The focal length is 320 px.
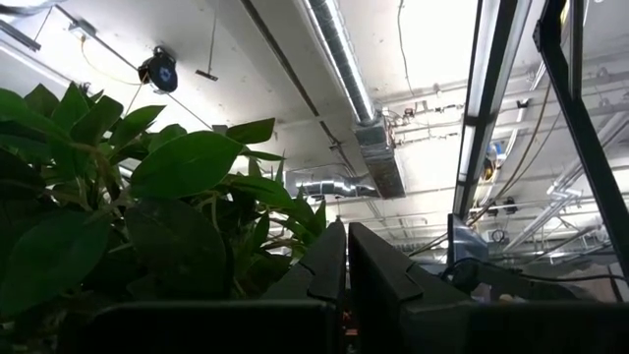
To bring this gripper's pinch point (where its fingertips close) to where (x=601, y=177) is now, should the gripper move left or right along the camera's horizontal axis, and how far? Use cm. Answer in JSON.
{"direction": "right", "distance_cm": 56.5}

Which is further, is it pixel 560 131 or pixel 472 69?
pixel 560 131

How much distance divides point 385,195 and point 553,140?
5.946ft

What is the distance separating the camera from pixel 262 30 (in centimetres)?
235.8

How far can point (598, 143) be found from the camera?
2.169ft

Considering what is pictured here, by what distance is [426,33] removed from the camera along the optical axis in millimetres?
2332

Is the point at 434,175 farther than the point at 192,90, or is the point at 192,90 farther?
the point at 434,175

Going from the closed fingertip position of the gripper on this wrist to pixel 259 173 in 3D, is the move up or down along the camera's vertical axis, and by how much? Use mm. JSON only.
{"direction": "up", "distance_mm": 23}

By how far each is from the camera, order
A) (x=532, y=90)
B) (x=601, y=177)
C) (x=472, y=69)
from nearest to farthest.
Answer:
1. (x=601, y=177)
2. (x=472, y=69)
3. (x=532, y=90)

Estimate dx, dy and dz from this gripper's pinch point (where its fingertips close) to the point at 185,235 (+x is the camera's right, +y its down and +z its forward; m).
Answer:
(-0.056, 0.000, 0.001)

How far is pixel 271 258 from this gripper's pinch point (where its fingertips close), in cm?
12.2

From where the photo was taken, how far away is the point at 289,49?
251.7 cm

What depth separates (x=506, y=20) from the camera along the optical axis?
4.383 ft

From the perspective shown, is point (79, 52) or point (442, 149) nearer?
point (79, 52)

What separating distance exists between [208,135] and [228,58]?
2767mm

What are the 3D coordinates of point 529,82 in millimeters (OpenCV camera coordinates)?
(1795, -832, 2671)

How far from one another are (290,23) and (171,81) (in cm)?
110.9

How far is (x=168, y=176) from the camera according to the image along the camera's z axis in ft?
0.406

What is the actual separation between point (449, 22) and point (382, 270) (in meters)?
2.609

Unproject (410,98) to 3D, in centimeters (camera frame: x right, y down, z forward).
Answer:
(83.9, -73.5, 286.9)

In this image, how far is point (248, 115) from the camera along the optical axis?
127.46 inches

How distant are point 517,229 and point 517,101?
9.665 feet

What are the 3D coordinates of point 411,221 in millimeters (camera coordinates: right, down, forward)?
(1465, 646, 4968)

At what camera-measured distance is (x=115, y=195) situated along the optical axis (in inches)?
5.45

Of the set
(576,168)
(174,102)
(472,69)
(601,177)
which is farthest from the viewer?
(576,168)

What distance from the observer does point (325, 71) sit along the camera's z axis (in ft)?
8.840

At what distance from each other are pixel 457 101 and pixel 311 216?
9.672 ft
